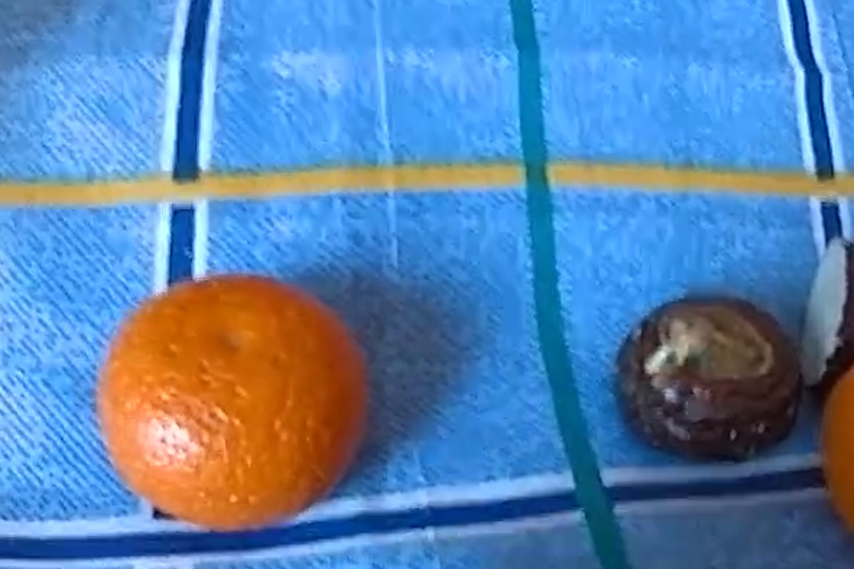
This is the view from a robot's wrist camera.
From the camera's view, which of right or left makes the statement 'the orange at pixel 233,384 lies to the ___ of the dark brown fruit at pixel 707,371' untrue?
right
Hit the dark brown fruit at pixel 707,371 from its right side, as seen in the image: would it move toward the picture's middle?
yes
Would cropping away the left half of the photo leave the orange at pixel 233,384 in it?
no
